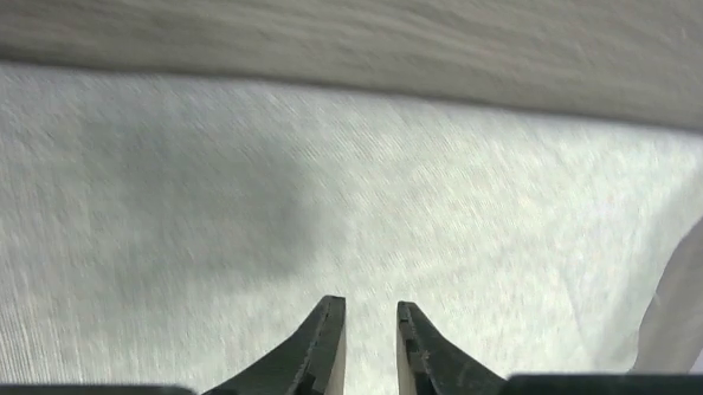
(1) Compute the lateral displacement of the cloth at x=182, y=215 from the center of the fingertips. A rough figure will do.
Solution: 2 inches to the left.
